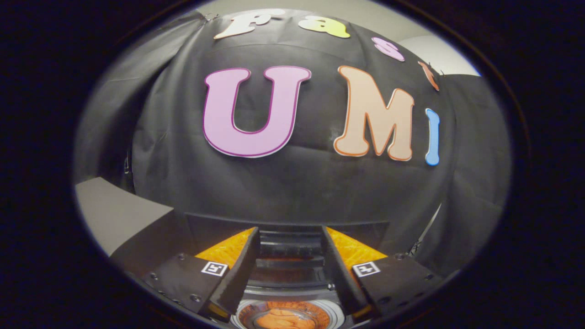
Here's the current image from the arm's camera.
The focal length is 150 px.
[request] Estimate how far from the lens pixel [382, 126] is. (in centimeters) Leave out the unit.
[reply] 35.2
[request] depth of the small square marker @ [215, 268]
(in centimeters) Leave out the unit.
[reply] 5.5
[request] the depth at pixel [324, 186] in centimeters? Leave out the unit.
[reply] 36.6
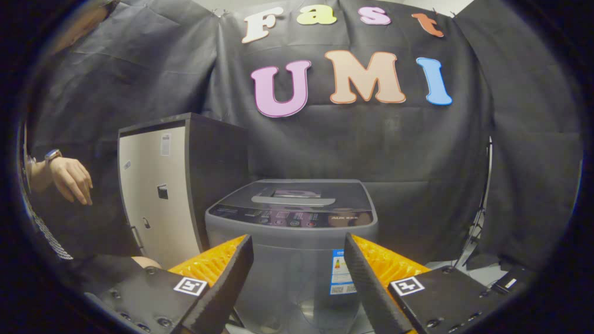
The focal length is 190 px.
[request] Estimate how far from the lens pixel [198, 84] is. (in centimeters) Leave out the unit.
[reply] 76.2
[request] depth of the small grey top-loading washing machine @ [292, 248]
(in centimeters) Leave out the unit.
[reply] 30.9
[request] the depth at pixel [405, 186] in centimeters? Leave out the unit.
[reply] 70.4
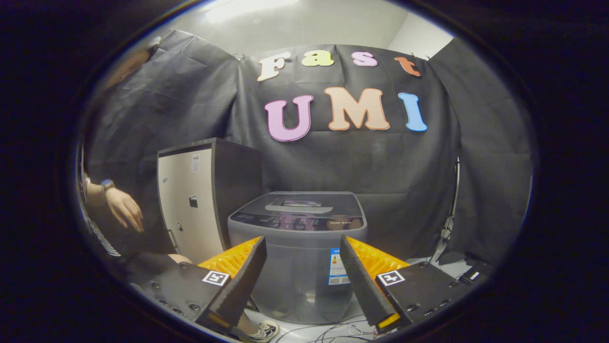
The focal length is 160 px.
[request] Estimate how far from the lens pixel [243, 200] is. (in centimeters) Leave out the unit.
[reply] 48.7
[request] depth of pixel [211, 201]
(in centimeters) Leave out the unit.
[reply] 35.8
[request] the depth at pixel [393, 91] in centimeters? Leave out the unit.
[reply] 68.2
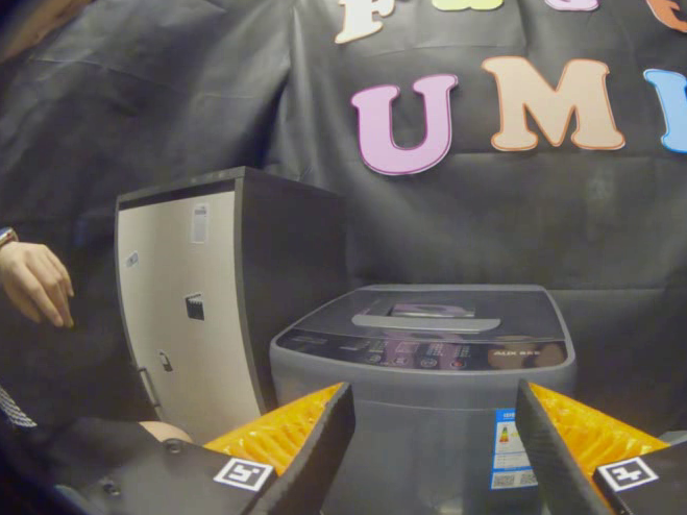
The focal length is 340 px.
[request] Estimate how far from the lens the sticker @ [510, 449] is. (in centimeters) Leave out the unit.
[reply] 26.8
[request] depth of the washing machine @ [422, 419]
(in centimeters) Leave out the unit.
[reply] 30.0
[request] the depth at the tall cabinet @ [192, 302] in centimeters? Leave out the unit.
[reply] 45.4
